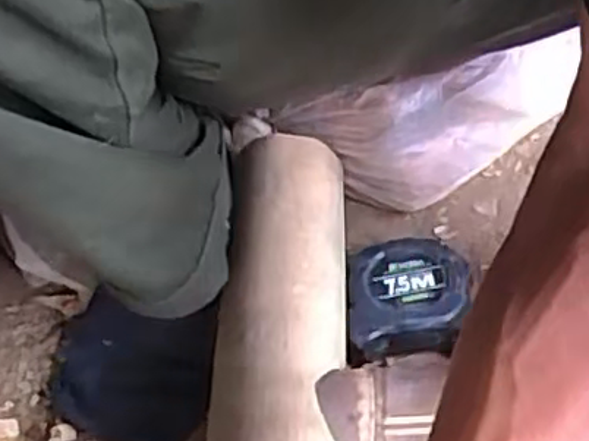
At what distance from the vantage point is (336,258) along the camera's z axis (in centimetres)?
58.0

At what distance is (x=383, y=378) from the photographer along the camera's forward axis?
0.494m

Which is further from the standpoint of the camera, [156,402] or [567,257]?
[156,402]

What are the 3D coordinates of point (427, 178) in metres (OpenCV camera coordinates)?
(0.094, -0.030, 0.622)

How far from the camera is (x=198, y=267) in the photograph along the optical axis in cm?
50.0

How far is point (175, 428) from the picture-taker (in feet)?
1.803

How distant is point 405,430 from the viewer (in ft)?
1.567

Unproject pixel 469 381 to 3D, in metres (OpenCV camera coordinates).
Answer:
(0.064, 0.059, 0.313)

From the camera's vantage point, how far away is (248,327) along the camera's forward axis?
1.703ft

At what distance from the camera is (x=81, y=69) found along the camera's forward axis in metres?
0.326

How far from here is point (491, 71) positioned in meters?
0.602

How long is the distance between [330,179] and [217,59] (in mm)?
219

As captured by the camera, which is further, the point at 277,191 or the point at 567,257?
the point at 277,191

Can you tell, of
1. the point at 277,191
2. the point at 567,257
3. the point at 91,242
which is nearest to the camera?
the point at 567,257

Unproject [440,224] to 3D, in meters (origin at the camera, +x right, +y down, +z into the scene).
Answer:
(0.109, 0.003, 0.648)

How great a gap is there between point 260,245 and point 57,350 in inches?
6.52

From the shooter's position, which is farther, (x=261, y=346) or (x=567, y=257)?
(x=261, y=346)

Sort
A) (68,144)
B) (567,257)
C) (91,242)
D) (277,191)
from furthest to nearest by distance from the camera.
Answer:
(277,191) > (91,242) > (68,144) > (567,257)

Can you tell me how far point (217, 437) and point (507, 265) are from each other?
0.234m

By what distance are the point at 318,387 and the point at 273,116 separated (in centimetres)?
24.5

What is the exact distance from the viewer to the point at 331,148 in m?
0.639

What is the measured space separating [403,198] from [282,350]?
0.645ft
